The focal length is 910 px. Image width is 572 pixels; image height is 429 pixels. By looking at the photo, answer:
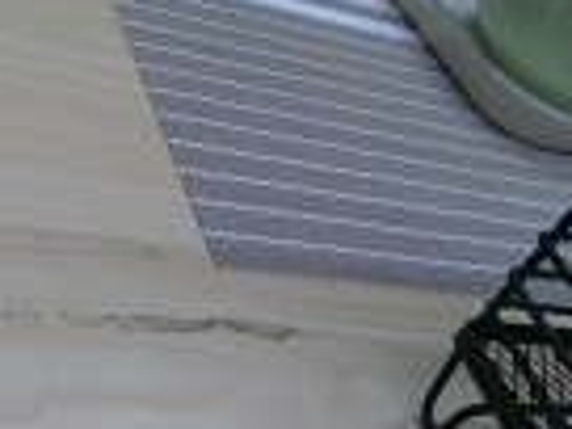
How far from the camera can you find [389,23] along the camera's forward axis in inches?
16.64

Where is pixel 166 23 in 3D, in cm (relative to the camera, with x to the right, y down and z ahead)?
(-4.3, -6.8, 32.8)

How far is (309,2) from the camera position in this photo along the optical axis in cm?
40.0

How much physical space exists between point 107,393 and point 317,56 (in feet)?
0.671

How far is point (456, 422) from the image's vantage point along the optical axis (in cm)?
22.7

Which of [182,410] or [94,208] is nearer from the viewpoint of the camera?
[182,410]

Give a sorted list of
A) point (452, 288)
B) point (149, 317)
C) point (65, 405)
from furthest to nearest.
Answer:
1. point (452, 288)
2. point (149, 317)
3. point (65, 405)

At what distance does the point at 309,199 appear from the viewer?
0.283 m

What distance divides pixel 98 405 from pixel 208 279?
0.186 feet

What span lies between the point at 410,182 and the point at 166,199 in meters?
0.102

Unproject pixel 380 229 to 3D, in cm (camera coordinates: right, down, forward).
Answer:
(2.8, 0.5, 29.0)

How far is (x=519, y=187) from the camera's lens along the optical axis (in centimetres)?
35.5

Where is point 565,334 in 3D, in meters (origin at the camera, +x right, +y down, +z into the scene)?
(0.065, 0.029, 0.231)

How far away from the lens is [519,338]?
0.727ft

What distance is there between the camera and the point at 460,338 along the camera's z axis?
21.6 centimetres

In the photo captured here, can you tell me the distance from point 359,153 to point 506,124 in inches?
3.50

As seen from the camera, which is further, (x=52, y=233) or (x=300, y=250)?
(x=300, y=250)

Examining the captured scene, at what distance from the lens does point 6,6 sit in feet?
0.952

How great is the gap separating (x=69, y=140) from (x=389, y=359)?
105 mm

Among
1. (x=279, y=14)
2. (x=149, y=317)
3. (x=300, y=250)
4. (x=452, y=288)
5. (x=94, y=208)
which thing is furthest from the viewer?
(x=279, y=14)

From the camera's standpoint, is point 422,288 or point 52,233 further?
point 422,288

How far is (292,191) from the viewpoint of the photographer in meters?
0.283

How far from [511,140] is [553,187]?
2.6cm
